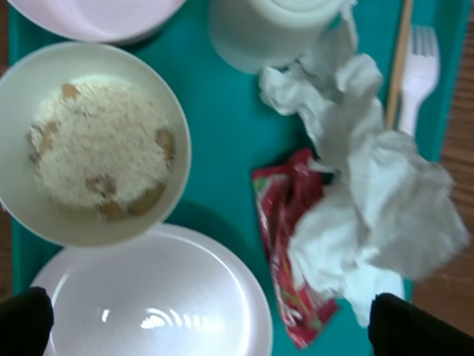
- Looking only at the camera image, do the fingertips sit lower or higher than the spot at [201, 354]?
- The fingertips are higher in the camera image.
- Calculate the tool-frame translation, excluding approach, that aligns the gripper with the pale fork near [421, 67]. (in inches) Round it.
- Aligning the claw with the pale fork near [421, 67] in the end effector's frame takes 6 inches right and 2 inches up.
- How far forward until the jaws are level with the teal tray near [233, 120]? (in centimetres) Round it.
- 17 centimetres more.
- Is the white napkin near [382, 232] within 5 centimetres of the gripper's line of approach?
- Nope
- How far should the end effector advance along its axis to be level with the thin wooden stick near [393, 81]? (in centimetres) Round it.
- Estimated 18 centimetres.
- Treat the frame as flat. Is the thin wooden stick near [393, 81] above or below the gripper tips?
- The thin wooden stick near [393, 81] appears above the gripper tips in the frame.
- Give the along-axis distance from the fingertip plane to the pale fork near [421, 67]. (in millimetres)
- 180 millimetres or so.
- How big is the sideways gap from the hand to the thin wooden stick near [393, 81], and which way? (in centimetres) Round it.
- For the thin wooden stick near [393, 81]: 13 centimetres right.
